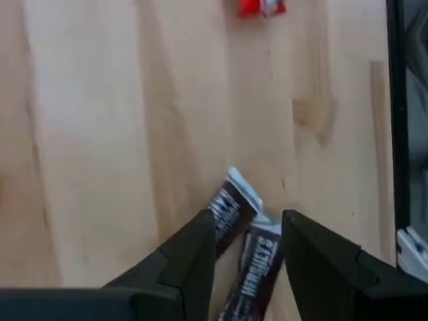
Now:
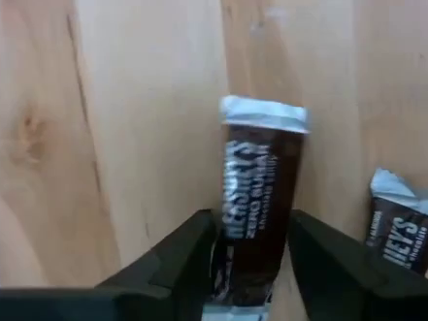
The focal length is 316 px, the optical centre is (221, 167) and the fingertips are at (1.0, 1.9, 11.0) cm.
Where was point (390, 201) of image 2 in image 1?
[256, 227]
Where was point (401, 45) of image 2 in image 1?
[259, 125]
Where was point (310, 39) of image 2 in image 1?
[202, 119]
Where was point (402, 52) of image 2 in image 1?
[260, 130]
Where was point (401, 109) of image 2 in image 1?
[261, 165]
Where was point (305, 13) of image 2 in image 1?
[199, 103]
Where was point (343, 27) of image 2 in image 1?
[223, 113]
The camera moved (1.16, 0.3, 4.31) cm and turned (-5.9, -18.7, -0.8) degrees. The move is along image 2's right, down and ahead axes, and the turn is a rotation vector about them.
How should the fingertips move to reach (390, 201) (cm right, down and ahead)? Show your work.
Same point in image 1: (256, 227)
Lens distortion: small
With the camera's turn undone = (256, 227) rotated by (5.9, 18.7, 0.8) degrees = (366, 199)
Shift in x = 366 - 390 = -24 px
Pixels from centre = 366 - 221 = 145 px
Depth = (focal length × move right - pixels from centre × move ahead) / shift = (316 × 1.16 - 145 × 4.31) / (-24) = (366.56 - 624.95) / (-24) = -258.39 / (-24) = 10.8 cm
Right of the camera = (x - centre x) × depth / focal length = (390 - 221) × 10.8 / 316 = 5.8 cm
Down from the camera = (y - centre y) × depth / focal length = (201 - 167) × 10.8 / 316 = 1.2 cm
Offset = (right, down, depth) - fingertips = (5.8, 1.2, 10.8) - (1.0, 1.9, 11.0) = (4.8, -0.7, -0.2) cm
Would closing now pinch that exact spot? maybe
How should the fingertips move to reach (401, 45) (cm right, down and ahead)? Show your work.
Same point in image 1: (259, 125)
Lens distortion: small
With the camera's turn undone = (259, 125) rotated by (5.9, 18.7, 0.8) degrees = (375, 86)
Shift in y = 86 - 45 = 41 px
Pixels from centre = 86 - 167 = -81 px
Depth = (focal length × move down - pixels from centre × move ahead) / shift = (316 × 0.3 - (-81) × 4.31) / 41 = (94.8 - (-349.11)) / 41 = 443.91 / 41 = 10.8 cm
Right of the camera = (x - centre x) × depth / focal length = (401 - 221) × 10.8 / 316 = 6.2 cm
Down from the camera = (y - centre y) × depth / focal length = (45 - 167) × 10.8 / 316 = -4.2 cm
Offset = (right, down, depth) - fingertips = (6.2, -4.2, 10.8) - (1.0, 1.9, 11.0) = (5.2, -6.1, -0.2) cm
Would closing now pinch that exact spot? no
